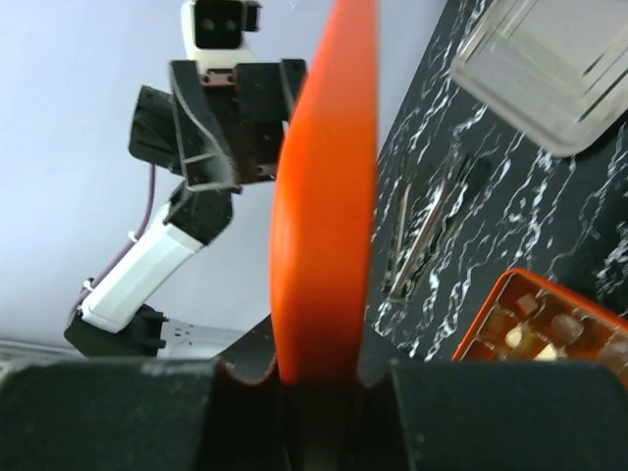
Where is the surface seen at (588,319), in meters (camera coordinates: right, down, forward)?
(0.255, 0.075, 0.359)

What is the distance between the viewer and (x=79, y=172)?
2.377 feet

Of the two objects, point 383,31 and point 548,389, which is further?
point 383,31

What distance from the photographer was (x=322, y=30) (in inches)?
30.51

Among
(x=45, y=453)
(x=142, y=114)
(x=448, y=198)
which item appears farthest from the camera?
(x=448, y=198)

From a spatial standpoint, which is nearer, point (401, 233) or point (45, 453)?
point (45, 453)

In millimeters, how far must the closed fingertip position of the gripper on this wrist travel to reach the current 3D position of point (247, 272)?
780

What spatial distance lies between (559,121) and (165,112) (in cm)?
45.9

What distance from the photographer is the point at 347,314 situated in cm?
6.0

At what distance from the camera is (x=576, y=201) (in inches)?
16.83

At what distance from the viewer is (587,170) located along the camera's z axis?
427 mm

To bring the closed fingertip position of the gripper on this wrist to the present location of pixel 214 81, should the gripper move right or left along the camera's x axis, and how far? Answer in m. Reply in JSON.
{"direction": "left", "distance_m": 0.081}

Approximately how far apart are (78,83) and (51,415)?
817 mm

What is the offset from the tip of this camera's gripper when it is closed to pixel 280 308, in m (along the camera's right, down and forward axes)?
(-0.004, -0.009, -0.089)

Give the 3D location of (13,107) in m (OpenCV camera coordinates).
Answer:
(-0.528, -0.229, 0.658)

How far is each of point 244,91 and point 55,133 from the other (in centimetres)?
57.0

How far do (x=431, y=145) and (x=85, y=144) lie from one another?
2.095ft

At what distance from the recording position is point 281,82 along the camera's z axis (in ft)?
1.049

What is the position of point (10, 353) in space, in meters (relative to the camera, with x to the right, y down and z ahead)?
(-0.627, 0.232, 0.774)

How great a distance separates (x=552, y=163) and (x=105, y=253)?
806 mm

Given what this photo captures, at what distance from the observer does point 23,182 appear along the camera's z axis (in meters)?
0.699

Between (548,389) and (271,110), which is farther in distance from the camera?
(271,110)

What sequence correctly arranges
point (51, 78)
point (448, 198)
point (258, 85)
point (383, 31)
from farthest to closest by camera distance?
point (383, 31) > point (51, 78) > point (448, 198) > point (258, 85)

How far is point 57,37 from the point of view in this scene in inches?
25.48

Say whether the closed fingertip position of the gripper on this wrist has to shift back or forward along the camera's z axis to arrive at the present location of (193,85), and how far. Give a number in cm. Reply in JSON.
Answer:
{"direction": "forward", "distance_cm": 13.4}

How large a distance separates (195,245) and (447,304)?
0.354 meters

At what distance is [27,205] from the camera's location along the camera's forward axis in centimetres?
71.4
